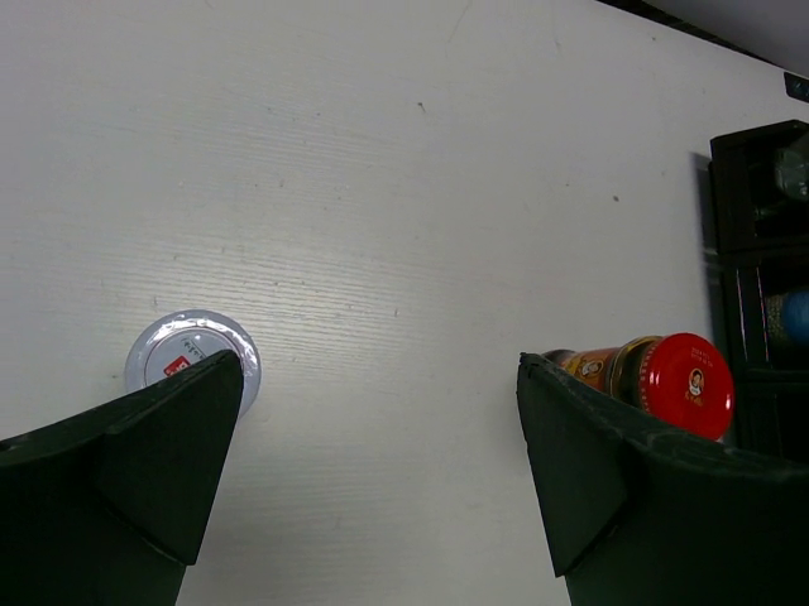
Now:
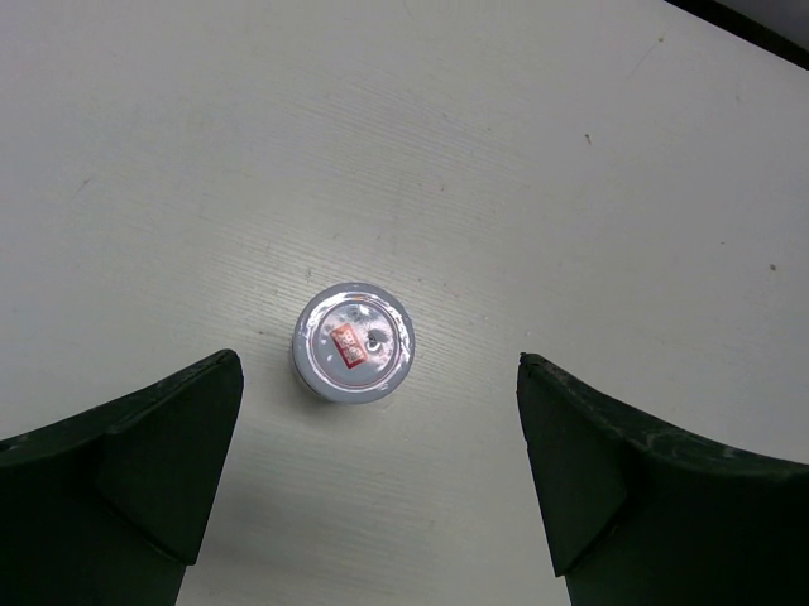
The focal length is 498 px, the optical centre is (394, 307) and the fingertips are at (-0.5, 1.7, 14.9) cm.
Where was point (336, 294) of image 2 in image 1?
[163, 328]
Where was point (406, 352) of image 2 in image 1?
[253, 366]
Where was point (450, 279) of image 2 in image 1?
[308, 276]
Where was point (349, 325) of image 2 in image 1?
[183, 357]
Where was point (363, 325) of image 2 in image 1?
[199, 353]
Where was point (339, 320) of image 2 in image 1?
[170, 354]
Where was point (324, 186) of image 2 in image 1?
[151, 206]
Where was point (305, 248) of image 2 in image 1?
[144, 276]
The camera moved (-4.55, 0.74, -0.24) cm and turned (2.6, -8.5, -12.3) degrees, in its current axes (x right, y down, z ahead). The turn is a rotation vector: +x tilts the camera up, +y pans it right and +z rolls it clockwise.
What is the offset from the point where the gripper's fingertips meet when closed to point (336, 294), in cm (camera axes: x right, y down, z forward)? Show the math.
Match in image 1: (163, 328)
Lens distortion: small
With the camera's turn undone = (163, 328) rotated by (-2.6, 8.5, 12.3) degrees = (245, 309)
Shift in x = 245 − 336 = -91 px
Pixels from centre = 245 − 394 = -149 px
Depth = (focal length × move right − pixels from centre × move ahead) / shift = (498 × (-4.55) − (-149) × (-0.24)) / (-91) = (-2265.9 − 35.76) / (-91) = -2301.66 / (-91) = 25.3 cm
Right of the camera = (x − centre x) × depth / focal length = (336 − 394) × 25.3 / 498 = -2.9 cm
Down from the camera = (y − centre y) × depth / focal length = (294 − 307) × 25.3 / 498 = -0.7 cm
Offset = (right, down, depth) − fingertips = (-2.9, -0.7, 25.3) − (-0.5, 1.7, 14.9) = (-2.4, -2.4, 10.4) cm
Would the fingertips close on that exact spot? no
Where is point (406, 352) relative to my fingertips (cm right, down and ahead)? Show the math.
Match in image 1: (253, 366)
Lens distortion: small
With the camera's turn undone = (253, 366) rotated by (-2.6, 8.5, 12.3) degrees = (318, 364)
Shift in x = 318 − 406 = -88 px
Pixels from centre = 318 − 394 = -76 px
Depth = (focal length × move right − pixels from centre × move ahead) / shift = (498 × (-4.55) − (-76) × (-0.24)) / (-88) = (-2265.9 − 18.24) / (-88) = -2284.14 / (-88) = 26.0 cm
Right of the camera = (x − centre x) × depth / focal length = (406 − 394) × 26.0 / 498 = 0.6 cm
Down from the camera = (y − centre y) × depth / focal length = (352 − 307) × 26.0 / 498 = 2.3 cm
Offset = (right, down, depth) − fingertips = (0.6, 2.3, 26.0) − (-0.5, 1.7, 14.9) = (1.1, 0.6, 11.1) cm
Would the fingertips close on that exact spot? no
